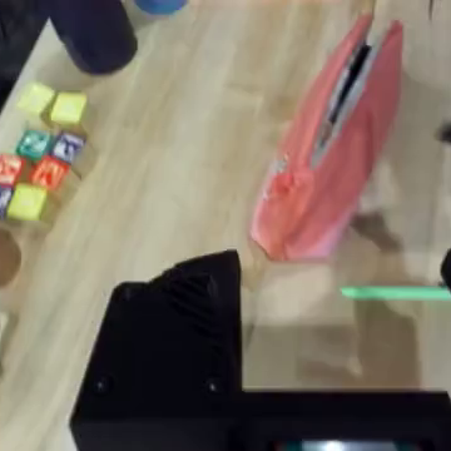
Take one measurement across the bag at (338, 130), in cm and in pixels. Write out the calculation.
Real size ≈ 18.5 cm
Edges: (283, 259), (373, 49)
Size in pixels = √((373 − 283)² + (259 − 49)²) = 228 px
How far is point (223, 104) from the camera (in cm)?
47.0
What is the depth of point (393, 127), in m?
0.45
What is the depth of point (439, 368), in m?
0.37
